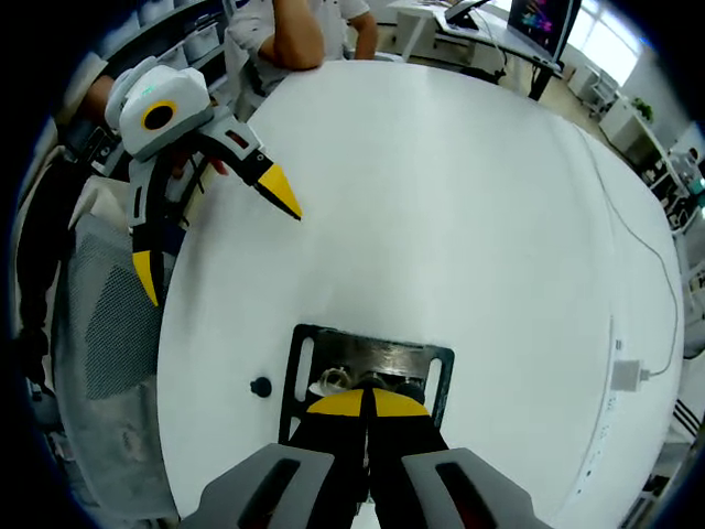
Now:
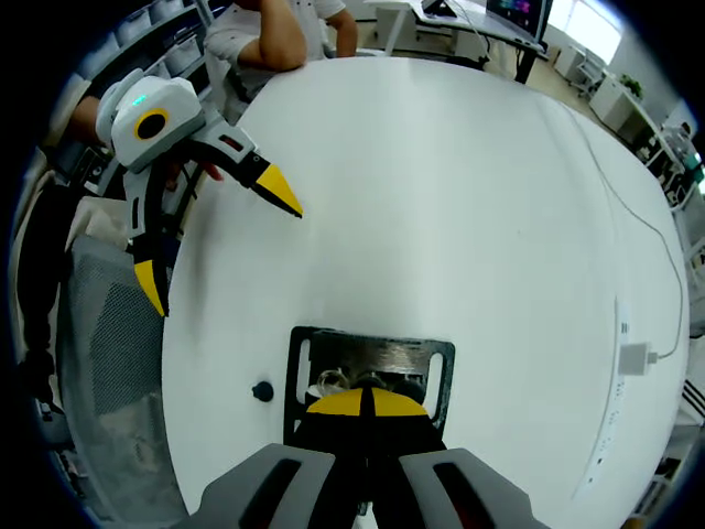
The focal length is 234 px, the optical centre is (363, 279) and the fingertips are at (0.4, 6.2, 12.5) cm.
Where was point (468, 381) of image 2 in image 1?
[466, 388]
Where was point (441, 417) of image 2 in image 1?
[437, 421]
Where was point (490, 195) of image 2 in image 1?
[496, 207]
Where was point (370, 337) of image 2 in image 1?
[373, 339]
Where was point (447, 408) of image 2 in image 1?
[443, 413]
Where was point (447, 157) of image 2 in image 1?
[455, 167]
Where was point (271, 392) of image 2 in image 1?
[269, 388]
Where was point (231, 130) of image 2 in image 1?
[239, 126]
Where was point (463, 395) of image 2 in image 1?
[461, 399]
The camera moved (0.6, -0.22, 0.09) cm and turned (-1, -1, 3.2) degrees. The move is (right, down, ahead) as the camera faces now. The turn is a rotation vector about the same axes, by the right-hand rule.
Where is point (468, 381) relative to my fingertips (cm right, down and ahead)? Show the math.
In image 1: (466, 388)
Lens distortion: too large to triangulate
Depth ≈ 17.0 cm
Right of the camera ≈ 8.9 cm
Down from the camera ≈ 8.7 cm
Offset = (right, down, depth) - fingertips = (8.9, 8.7, 17.0) - (0.4, 6.2, 12.5) = (8.5, 2.5, 4.5) cm
Between the fingers? no
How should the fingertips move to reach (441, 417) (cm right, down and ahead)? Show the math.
In image 1: (437, 421)
Lens distortion: too large to triangulate
Depth ≈ 15.8 cm
Right of the camera ≈ 6.3 cm
Down from the camera ≈ 11.1 cm
Offset = (right, down, depth) - fingertips = (6.3, 11.1, 15.8) - (0.4, 6.2, 12.5) = (5.9, 4.9, 3.3) cm
Between the fingers? no
